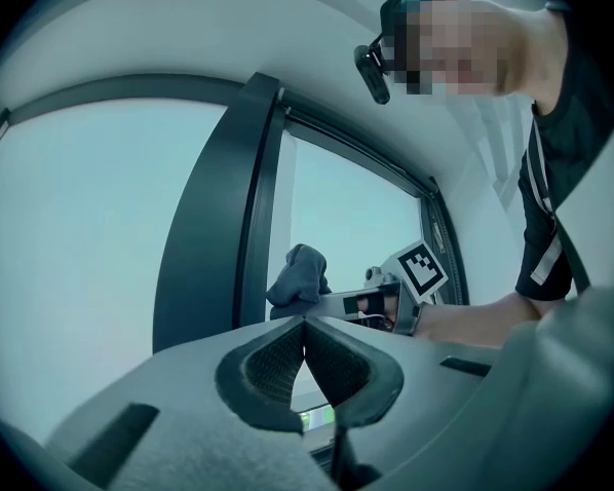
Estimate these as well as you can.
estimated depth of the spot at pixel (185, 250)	14.0 cm
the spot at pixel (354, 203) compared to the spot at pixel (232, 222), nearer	The spot at pixel (232, 222)
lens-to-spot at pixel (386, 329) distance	16.8 cm
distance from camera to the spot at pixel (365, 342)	7.0 cm
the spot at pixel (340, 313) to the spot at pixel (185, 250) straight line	18.6 cm
